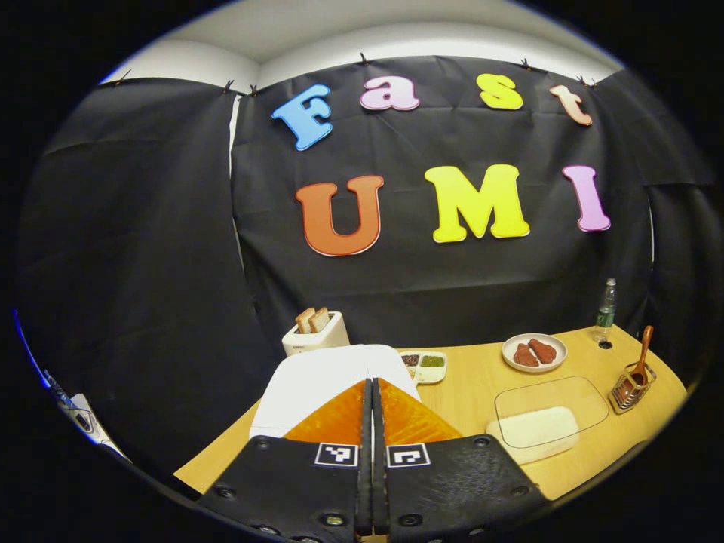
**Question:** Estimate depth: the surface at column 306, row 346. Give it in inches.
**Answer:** The surface at column 306, row 346 sits about 20.7 in away.

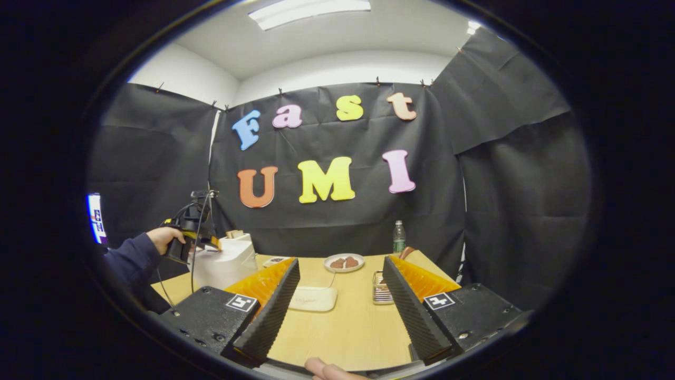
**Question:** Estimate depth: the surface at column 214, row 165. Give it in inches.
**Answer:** The surface at column 214, row 165 sits about 42.3 in away.

